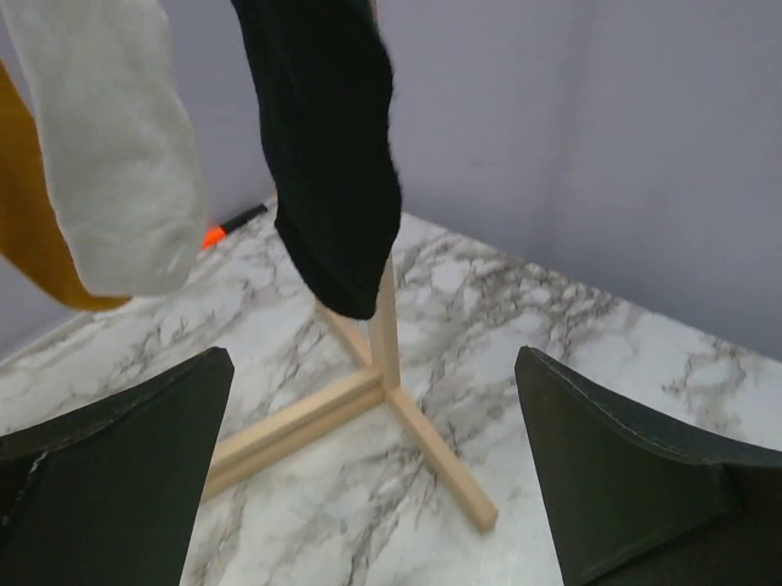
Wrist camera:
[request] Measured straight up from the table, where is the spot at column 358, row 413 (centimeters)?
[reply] 0.0 centimetres
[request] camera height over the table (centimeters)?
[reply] 34.5 centimetres
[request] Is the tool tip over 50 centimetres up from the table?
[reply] no
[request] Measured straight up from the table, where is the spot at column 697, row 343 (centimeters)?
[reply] 0.0 centimetres
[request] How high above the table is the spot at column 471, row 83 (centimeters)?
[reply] 16.4 centimetres
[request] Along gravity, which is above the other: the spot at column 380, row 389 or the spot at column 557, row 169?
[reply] the spot at column 557, row 169
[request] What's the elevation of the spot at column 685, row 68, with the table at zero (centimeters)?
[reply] 21.0 centimetres
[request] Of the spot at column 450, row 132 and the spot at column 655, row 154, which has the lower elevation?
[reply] the spot at column 450, row 132
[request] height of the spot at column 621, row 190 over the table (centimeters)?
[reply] 9.2 centimetres
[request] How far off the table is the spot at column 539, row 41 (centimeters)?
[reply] 21.4 centimetres
